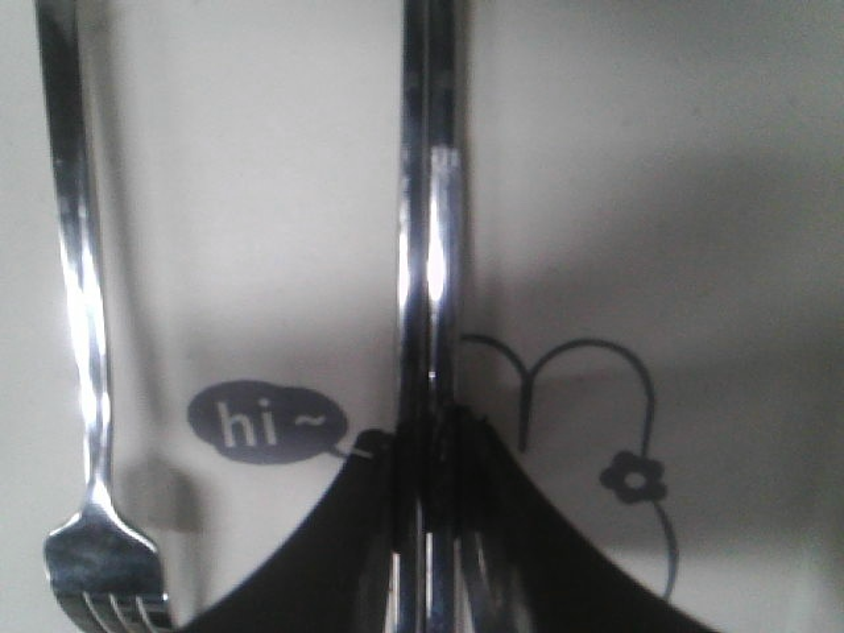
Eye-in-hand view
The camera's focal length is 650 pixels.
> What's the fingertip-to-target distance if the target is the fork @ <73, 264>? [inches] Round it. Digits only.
3
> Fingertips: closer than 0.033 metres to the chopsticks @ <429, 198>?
No.
